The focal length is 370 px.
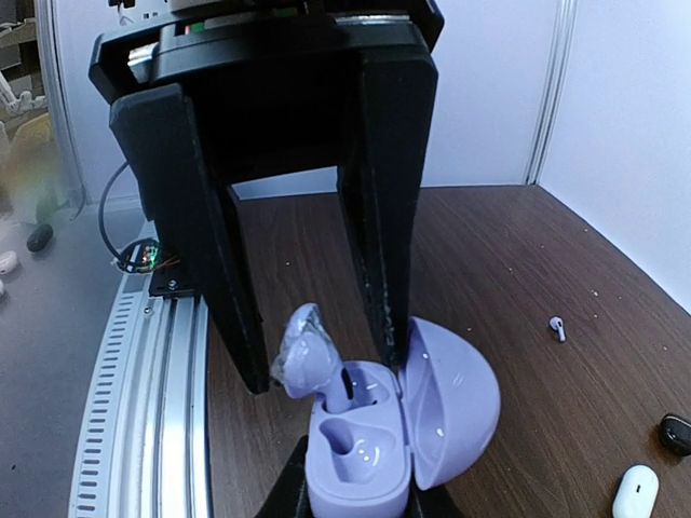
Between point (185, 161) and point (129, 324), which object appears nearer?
point (185, 161)

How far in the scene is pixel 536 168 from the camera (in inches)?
31.92

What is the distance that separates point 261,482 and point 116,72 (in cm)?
28.7

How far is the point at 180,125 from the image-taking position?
70 millimetres

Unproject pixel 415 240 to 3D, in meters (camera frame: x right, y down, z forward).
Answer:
(0.097, -0.025, 0.548)

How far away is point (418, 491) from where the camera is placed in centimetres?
6.5

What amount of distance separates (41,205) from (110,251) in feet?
0.855

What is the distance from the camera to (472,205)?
0.662 metres

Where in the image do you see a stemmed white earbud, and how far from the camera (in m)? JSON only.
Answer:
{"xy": [558, 327], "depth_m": 0.393}

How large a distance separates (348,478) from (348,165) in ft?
0.293

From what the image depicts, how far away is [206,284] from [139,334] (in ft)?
1.161

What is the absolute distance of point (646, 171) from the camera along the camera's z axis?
505 mm

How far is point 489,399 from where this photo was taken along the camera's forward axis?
0.209ft

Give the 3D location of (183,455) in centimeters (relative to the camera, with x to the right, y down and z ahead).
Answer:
(-14.1, 16.7, 25.5)

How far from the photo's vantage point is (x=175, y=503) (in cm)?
21.9

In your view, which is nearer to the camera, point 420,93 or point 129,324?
point 420,93

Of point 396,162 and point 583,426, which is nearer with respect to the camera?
point 396,162

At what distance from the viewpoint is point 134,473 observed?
0.232 metres
